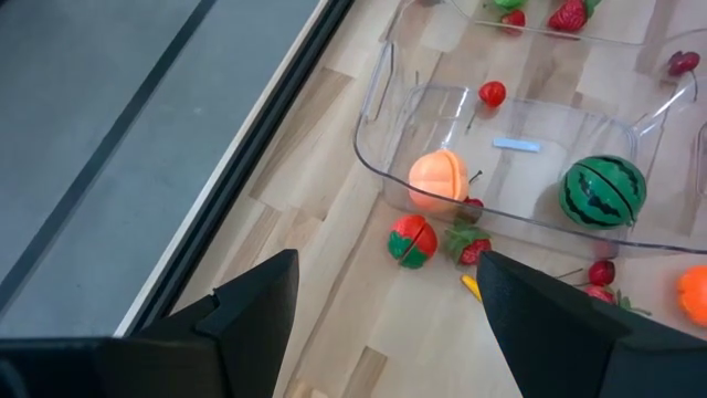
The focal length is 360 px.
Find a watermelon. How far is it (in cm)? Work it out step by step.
Position in the image: (601, 190)
Endpoints: (602, 155), (602, 229)
Span in the image = 229 - 155 = 74 px
Real span ≈ 6.1 cm
Depth = focal length * real span / span in the image = 360 * 6.1 / 74 = 29.7 cm
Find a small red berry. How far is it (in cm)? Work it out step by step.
Position in the image: (493, 93)
Endpoints: (483, 103), (502, 84)
Span in the image = sqrt((502 - 483)^2 + (103 - 84)^2) = 27 px
Real span ≈ 2.5 cm
Depth = focal length * real span / span in the image = 360 * 2.5 / 27 = 33.3 cm
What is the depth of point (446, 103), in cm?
38.1
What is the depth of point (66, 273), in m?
1.333
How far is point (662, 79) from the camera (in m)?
0.359
